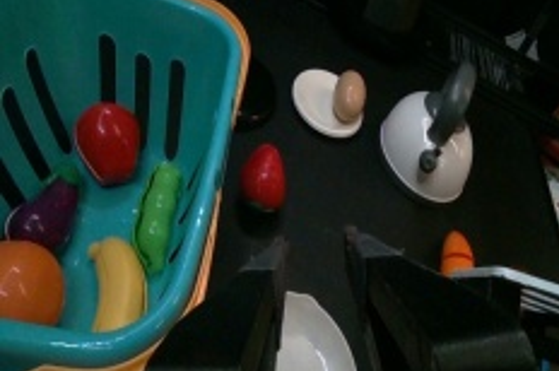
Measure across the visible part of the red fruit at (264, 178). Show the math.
Actual size ≈ 4.1 cm
Edge pixels: (242, 178), (283, 178)
Size in pixels = 283 - 242 = 41 px
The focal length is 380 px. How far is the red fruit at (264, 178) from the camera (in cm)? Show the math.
Distance from the camera = focal length * actual size / size in pixels = 380 * 4.1 / 41 = 38.0 cm
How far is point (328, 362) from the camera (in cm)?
32.6
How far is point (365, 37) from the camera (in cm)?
64.3
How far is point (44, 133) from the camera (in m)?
0.325
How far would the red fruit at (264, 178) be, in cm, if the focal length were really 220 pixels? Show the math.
Distance from the camera = focal length * actual size / size in pixels = 220 * 4.1 / 41 = 22.0 cm
